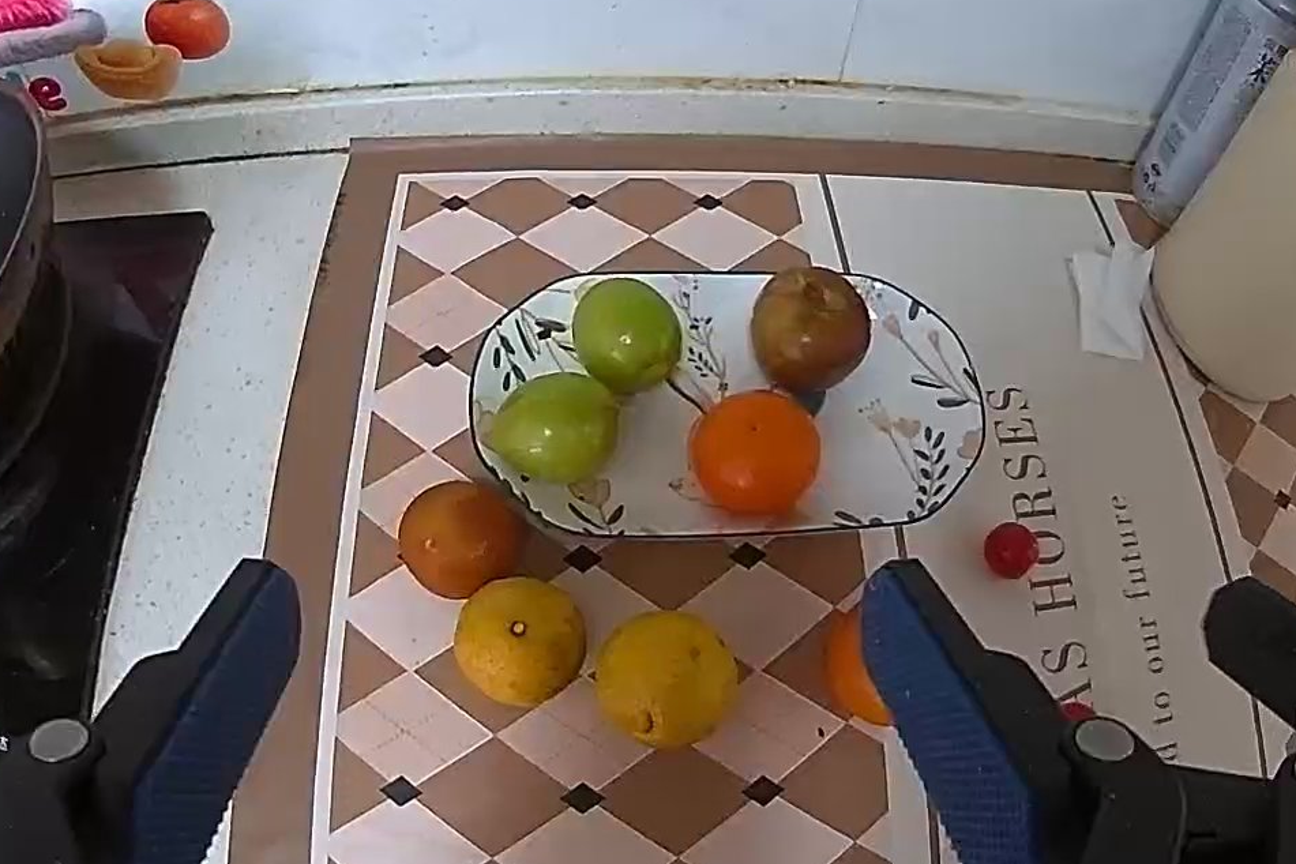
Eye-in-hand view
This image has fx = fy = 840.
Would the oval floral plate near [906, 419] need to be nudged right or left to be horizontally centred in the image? left
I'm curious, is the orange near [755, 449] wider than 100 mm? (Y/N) N.
